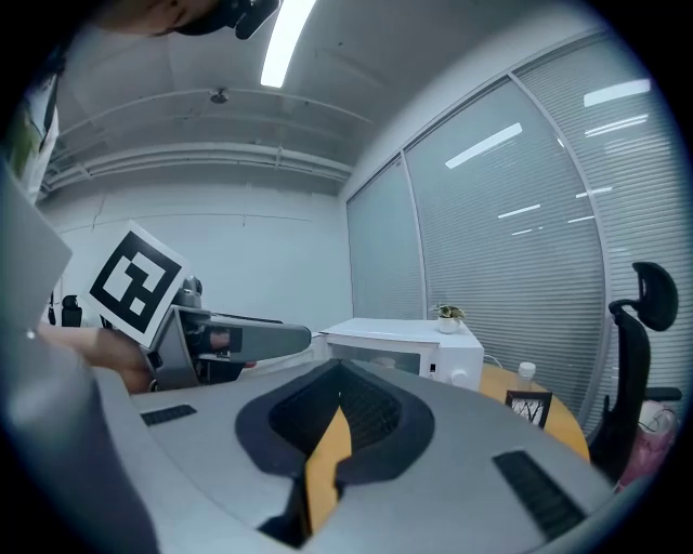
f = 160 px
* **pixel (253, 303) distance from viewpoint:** 171.7 centimetres
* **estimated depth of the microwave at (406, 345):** 37.4 centimetres
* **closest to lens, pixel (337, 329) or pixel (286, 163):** pixel (337, 329)
